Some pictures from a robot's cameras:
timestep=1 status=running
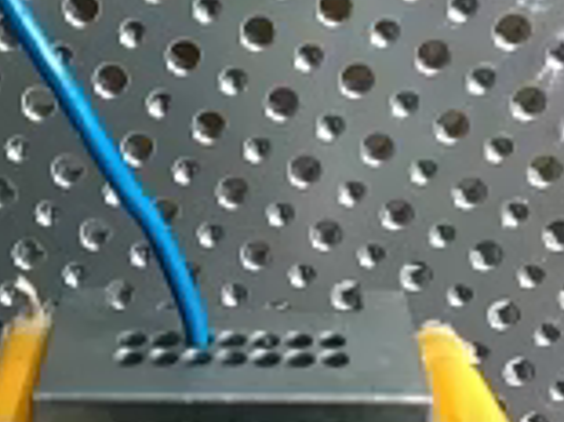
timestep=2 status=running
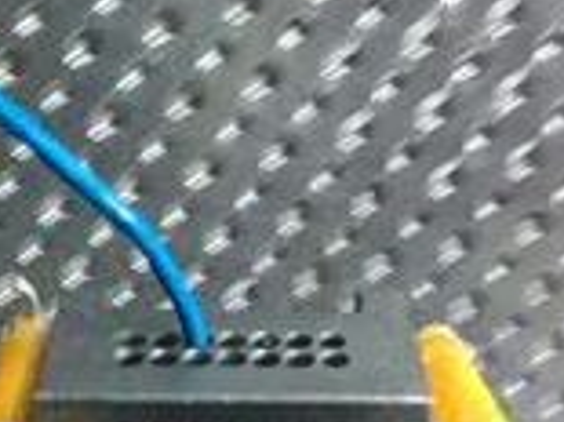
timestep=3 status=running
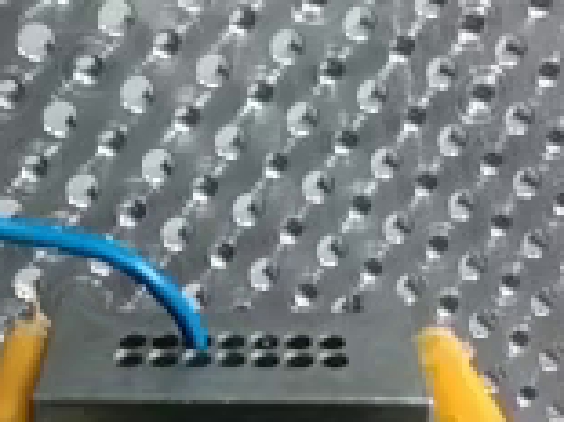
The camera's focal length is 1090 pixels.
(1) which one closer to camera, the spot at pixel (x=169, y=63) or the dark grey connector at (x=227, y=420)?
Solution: the dark grey connector at (x=227, y=420)
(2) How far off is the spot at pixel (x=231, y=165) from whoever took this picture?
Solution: 283 millimetres
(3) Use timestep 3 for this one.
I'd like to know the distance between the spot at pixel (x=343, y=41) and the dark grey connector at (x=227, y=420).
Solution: 181 millimetres
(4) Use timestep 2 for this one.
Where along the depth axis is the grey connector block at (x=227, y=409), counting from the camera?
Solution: 112 millimetres
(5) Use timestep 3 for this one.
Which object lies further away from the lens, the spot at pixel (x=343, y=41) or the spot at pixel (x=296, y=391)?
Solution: the spot at pixel (x=343, y=41)
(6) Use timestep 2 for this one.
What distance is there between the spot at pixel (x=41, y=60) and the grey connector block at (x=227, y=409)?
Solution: 172 millimetres
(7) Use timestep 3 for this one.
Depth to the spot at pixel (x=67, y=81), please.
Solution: 262 millimetres
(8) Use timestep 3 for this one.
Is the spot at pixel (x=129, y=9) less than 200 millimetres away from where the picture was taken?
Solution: no
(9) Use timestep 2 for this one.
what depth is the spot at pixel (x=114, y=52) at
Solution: 265 millimetres
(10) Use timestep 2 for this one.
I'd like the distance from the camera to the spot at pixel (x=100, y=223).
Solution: 288 millimetres
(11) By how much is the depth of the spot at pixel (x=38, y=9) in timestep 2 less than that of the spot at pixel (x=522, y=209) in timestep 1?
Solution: 41 millimetres
